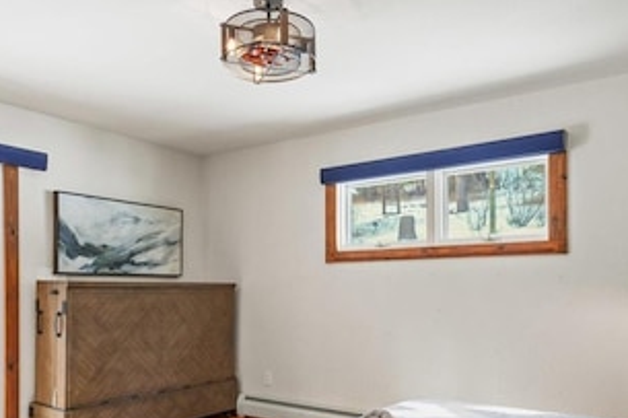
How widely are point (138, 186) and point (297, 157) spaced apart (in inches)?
55.3

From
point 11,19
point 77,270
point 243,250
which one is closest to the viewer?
point 11,19

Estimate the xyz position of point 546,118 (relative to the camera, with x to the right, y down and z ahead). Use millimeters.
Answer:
(1500, -552, 3471)

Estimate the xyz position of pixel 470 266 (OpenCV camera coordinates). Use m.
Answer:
(1.10, 0.43, 3.62)

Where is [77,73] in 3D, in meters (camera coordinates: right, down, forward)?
(-1.42, -0.78, 3.23)

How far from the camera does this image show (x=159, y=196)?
4.70m

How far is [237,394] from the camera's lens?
4.55 metres

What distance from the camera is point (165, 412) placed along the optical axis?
388cm

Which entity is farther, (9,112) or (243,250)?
(243,250)

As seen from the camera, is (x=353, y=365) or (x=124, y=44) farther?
(x=353, y=365)

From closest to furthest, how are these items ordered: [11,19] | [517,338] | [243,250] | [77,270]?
[11,19]
[517,338]
[77,270]
[243,250]

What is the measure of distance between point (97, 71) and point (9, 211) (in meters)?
1.28

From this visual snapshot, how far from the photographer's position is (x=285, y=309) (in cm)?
442

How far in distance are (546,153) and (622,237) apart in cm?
70

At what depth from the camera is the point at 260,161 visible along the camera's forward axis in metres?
4.75

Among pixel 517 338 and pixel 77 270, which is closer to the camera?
pixel 517 338

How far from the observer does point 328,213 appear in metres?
4.27

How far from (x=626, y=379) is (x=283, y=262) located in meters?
2.69

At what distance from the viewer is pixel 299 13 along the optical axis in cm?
254

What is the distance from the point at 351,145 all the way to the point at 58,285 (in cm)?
243

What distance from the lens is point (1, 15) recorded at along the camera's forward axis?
257cm

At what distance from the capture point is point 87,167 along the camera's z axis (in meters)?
4.19

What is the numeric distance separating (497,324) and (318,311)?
4.78 ft
